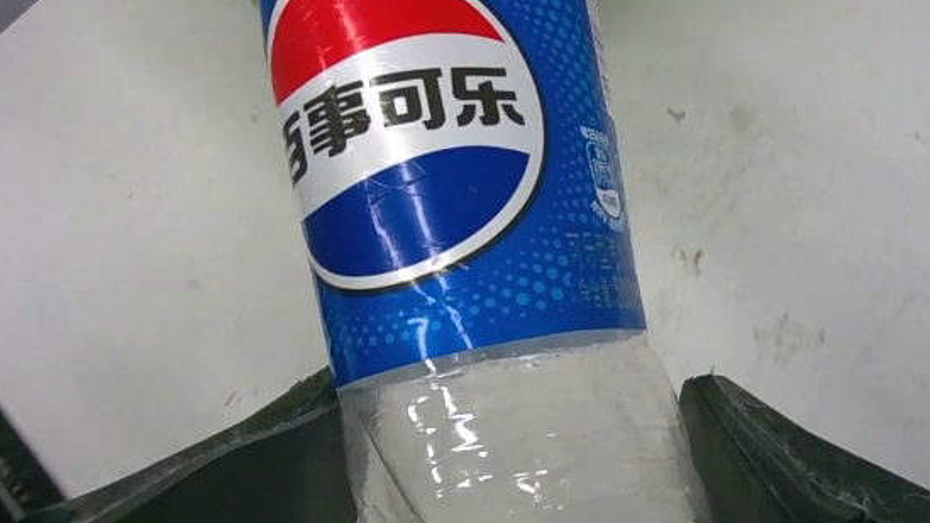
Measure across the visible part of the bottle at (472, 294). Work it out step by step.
True size ≈ 5.0 cm
Edge pixels: (323, 319), (634, 269)
Apparent size = √((634 − 323)² + (319 − 269)²) = 315 px
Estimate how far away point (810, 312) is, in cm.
40.5
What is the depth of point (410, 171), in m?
0.107
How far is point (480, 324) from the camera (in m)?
0.105
